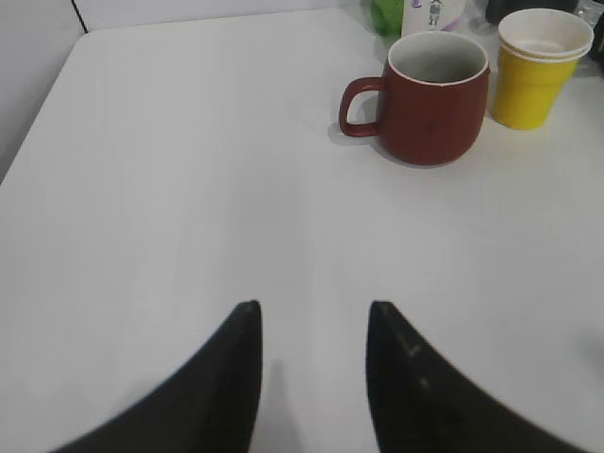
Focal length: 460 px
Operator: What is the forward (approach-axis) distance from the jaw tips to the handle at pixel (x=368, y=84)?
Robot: roughly 28.1 cm
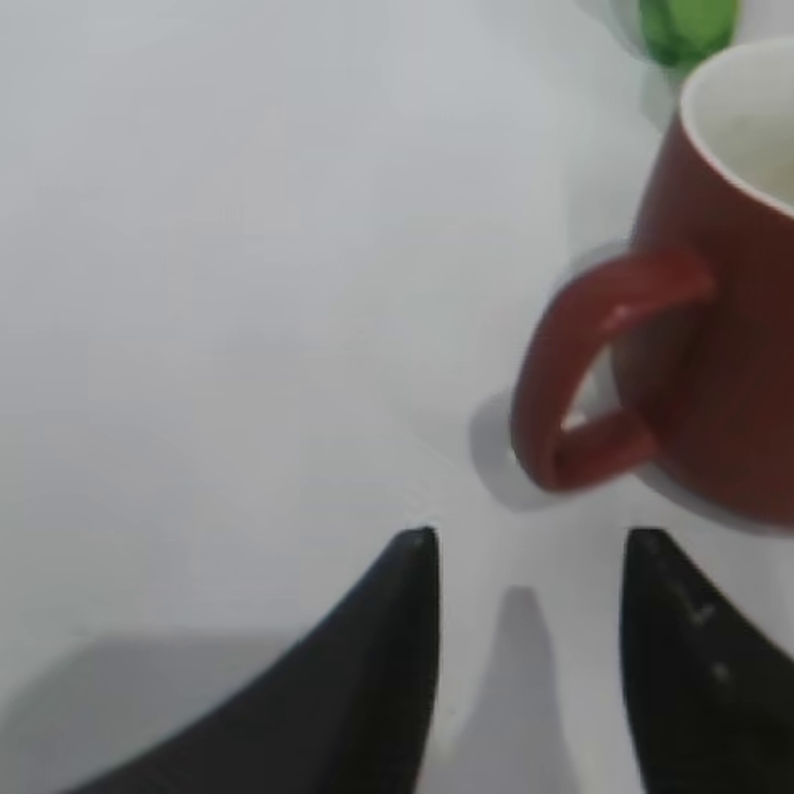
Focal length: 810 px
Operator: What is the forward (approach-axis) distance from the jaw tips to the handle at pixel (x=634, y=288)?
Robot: roughly 4.5 cm
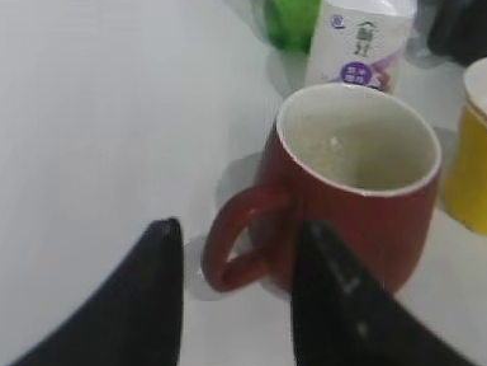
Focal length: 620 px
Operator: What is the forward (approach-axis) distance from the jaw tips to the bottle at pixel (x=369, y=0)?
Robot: roughly 27.0 cm
